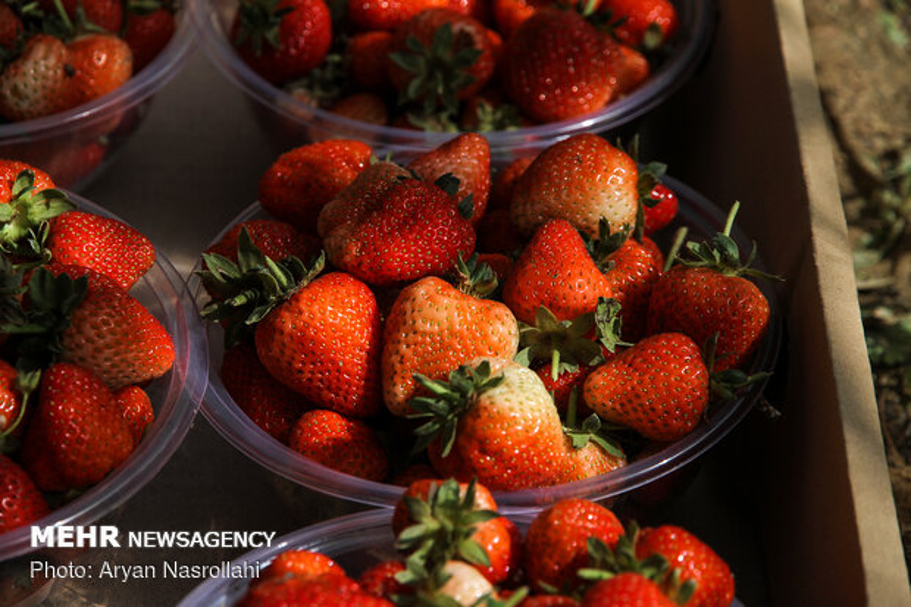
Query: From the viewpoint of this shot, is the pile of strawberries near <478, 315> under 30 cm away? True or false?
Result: False
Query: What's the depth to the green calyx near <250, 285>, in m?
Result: The green calyx near <250, 285> sits about 0.422 m away.
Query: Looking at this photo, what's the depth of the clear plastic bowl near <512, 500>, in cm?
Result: Roughly 39.6 cm.
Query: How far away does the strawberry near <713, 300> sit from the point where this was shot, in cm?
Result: About 42.5 cm.
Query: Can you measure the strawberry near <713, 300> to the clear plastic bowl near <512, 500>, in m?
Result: Straight line: 0.083 m.
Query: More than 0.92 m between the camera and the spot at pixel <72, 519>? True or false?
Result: False
